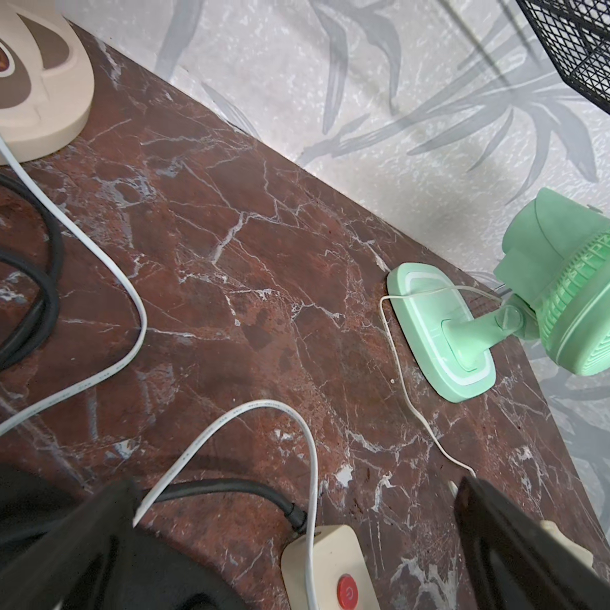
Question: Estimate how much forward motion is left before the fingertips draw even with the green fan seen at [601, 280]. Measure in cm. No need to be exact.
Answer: 20 cm

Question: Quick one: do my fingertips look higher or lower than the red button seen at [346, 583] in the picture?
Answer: higher

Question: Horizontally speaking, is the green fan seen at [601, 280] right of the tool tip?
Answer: yes

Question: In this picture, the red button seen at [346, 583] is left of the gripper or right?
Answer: right

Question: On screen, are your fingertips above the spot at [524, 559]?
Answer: yes

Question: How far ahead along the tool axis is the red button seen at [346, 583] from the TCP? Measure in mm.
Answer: 52 mm

